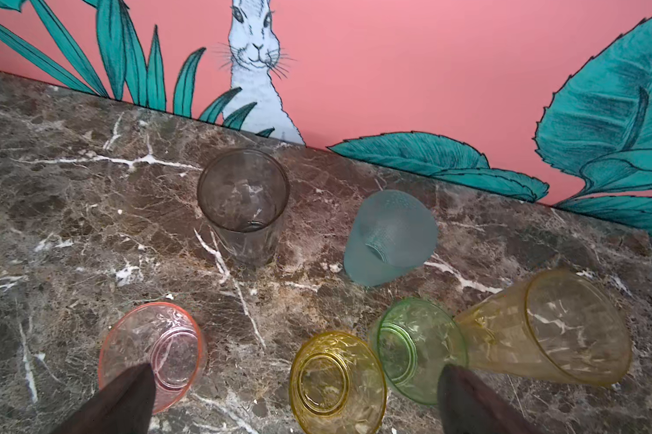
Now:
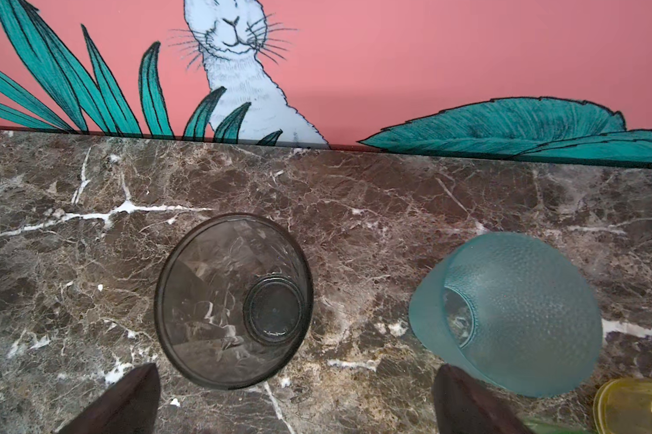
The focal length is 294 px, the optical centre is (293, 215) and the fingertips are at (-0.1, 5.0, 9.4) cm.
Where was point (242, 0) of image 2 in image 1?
[267, 36]
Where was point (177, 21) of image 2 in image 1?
[222, 38]
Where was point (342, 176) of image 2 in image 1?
[312, 167]
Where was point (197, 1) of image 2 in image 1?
[239, 30]
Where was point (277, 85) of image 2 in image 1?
[278, 94]
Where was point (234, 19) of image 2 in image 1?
[260, 45]
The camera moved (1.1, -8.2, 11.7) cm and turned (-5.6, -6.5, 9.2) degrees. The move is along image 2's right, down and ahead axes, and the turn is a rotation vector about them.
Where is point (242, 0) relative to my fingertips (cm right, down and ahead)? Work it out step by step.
Same point in image 1: (267, 36)
Lens distortion: small, but non-square pixels can throw off triangulation
Depth ≈ 21.4 cm
Right of the camera ≈ -3.7 cm
Down from the camera ≈ -14.7 cm
Offset = (right, down, depth) - fingertips = (-3.7, -14.7, 21.4) - (-0.1, 5.0, 9.4) = (-3.6, -19.7, 12.0) cm
Would the fingertips close on that exact spot? no
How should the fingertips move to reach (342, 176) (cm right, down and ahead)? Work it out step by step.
Same point in image 1: (312, 167)
Lens distortion: small
Corrected for the turn = (312, 167) rotated by (5.6, 6.5, -9.2) degrees = (336, 131)
Shift in y = 131 - 176 = -45 px
Pixels from centre = 131 - 215 = -84 px
Depth = (focal length × move down - pixels from centre × move ahead) / shift = (294 × (-8.2) - (-84) × 11.7) / (-45) = (-2410.8 - (-982.8)) / (-45) = -1428 / (-45) = 31.7 cm
Right of the camera ≈ 5.3 cm
Down from the camera ≈ -3.9 cm
Offset = (right, down, depth) - fingertips = (5.3, -3.9, 31.7) - (-0.1, 5.0, 9.4) = (5.4, -8.9, 22.3) cm
Would the fingertips close on that exact spot? no
